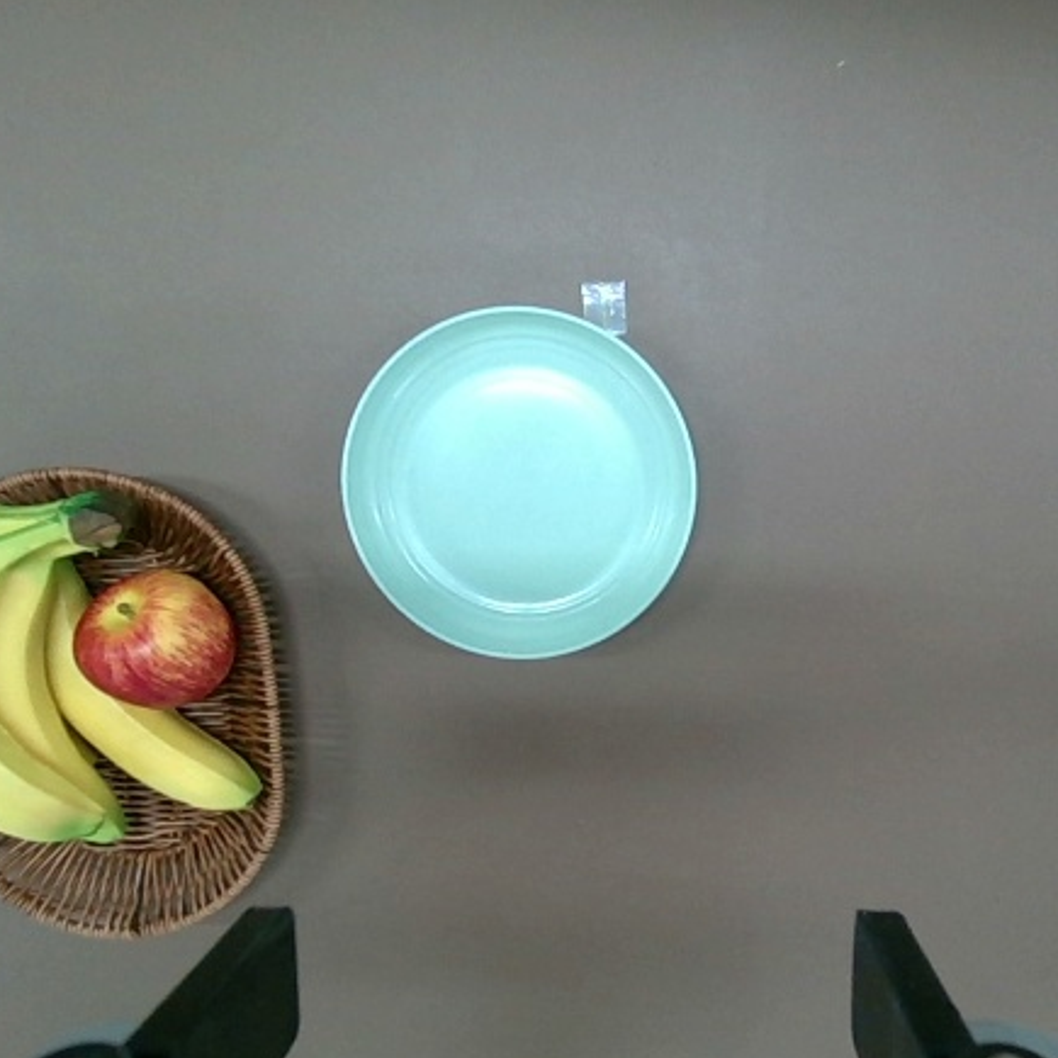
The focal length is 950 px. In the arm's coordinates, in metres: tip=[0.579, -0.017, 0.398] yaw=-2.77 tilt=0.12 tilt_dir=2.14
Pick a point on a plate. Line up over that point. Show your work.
Plate: at (519, 456)
Going straight down, the gripper lands at: (603, 543)
Offset right in the image ≈ -0.048 m
Offset up in the image ≈ 0.052 m
Image right, in the arm's axes = (cos(yaw), sin(yaw)) = (cos(-2.77), sin(-2.77)) = (-0.932, -0.363)
Image up, in the arm's axes = (-sin(yaw), cos(yaw)) = (0.363, -0.932)
Move = offset right × image right + offset up × image up = -0.048 × (-0.932, -0.363) + 0.052 × (0.363, -0.932) = (0.064, -0.031) m
New position = tip + move = (0.579, -0.017) + (0.064, -0.031) = (0.643, -0.048) m
Distance to move = √(0.064² + (-0.031)²) = 0.071 m
Lined up to begin with (within 0.02 m)? 0.071 ≥ 0.02, so no
